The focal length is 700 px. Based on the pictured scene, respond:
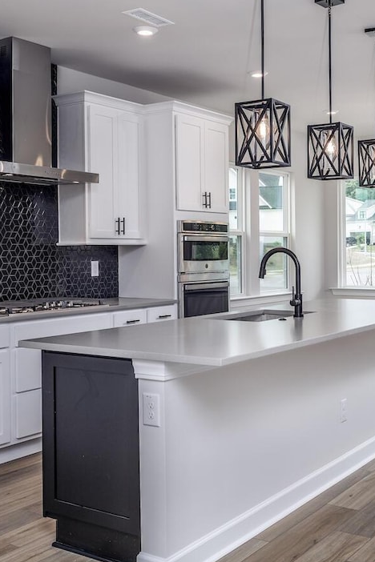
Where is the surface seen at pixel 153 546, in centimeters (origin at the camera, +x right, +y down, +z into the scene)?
(-13, 99, 266)

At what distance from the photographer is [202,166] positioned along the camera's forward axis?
567 cm

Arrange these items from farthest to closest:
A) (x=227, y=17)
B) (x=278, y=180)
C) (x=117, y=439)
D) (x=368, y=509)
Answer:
(x=278, y=180)
(x=227, y=17)
(x=368, y=509)
(x=117, y=439)

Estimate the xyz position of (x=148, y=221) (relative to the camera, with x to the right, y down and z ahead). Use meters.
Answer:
(-0.31, -0.48, 5.55)

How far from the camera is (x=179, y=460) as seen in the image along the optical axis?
8.85ft

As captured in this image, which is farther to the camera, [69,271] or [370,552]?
[69,271]

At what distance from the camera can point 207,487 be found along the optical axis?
285 centimetres

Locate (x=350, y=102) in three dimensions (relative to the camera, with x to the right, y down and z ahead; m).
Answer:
(1.53, -1.68, 6.41)

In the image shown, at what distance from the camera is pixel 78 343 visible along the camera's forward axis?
2760 millimetres

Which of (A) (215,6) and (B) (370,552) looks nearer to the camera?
(B) (370,552)

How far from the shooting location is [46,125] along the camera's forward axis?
187 inches

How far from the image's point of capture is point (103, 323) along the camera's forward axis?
4749mm

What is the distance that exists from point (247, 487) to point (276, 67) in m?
3.37

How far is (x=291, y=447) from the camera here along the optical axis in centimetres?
343

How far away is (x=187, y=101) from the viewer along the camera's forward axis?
6.47 metres

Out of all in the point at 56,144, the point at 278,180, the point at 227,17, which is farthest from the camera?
the point at 278,180

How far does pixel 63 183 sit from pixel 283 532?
9.46 ft

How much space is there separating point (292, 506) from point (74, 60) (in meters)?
3.43

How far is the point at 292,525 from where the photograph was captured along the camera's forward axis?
319 centimetres

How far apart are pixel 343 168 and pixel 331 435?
1518 millimetres

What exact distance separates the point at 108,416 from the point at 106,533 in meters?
0.48

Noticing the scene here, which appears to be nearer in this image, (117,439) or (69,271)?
(117,439)

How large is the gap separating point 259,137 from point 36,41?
6.78ft
